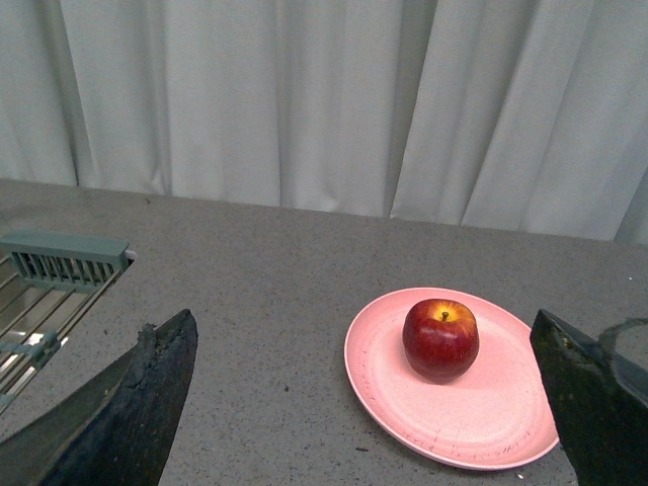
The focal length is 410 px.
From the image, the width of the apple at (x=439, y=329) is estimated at 0.074 m.
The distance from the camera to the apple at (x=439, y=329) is 0.393 m.
